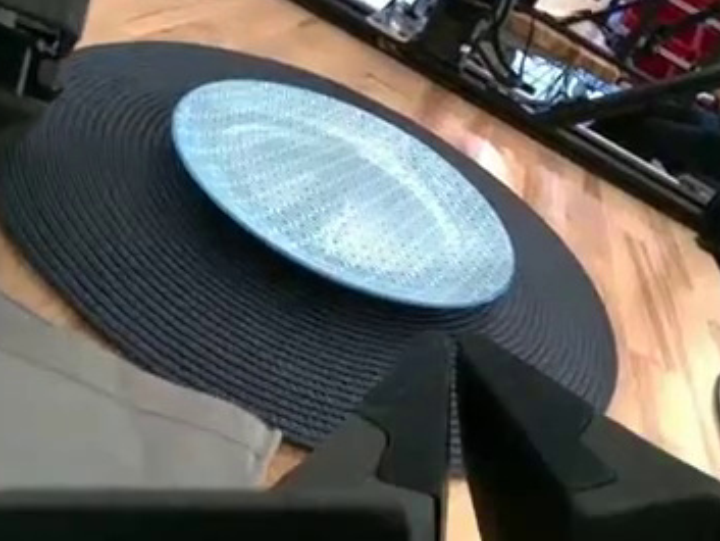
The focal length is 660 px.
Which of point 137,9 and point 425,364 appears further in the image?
point 137,9

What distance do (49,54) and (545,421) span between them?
0.200 metres

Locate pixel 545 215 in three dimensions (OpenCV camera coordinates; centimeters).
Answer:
(15.7, -4.7, 54.9)

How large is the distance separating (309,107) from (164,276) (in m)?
0.205

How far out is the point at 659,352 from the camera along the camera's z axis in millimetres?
442

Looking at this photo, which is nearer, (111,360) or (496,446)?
(496,446)

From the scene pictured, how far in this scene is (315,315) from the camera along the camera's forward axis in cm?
30.8

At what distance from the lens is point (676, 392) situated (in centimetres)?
40.8

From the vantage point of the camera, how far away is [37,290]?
0.254m

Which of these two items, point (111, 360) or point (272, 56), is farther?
point (272, 56)

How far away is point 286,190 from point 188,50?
7.21 inches

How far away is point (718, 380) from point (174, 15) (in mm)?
495

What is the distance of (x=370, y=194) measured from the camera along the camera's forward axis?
40.6cm

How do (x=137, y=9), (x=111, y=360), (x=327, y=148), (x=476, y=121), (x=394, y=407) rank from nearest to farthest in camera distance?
(x=394, y=407) < (x=111, y=360) < (x=327, y=148) < (x=137, y=9) < (x=476, y=121)

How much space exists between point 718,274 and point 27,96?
2.039ft

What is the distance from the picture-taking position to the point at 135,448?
219 millimetres

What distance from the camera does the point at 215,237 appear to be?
1.050 ft

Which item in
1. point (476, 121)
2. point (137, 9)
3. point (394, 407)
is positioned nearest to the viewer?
point (394, 407)

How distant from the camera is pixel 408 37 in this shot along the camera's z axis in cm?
70.9

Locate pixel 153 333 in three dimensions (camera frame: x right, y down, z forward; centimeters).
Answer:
(-7.8, 2.4, 25.7)

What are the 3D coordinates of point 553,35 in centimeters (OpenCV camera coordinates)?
(59.7, -72.2, 197.5)

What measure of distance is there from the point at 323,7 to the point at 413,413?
704 mm

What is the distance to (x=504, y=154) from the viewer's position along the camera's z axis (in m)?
0.619
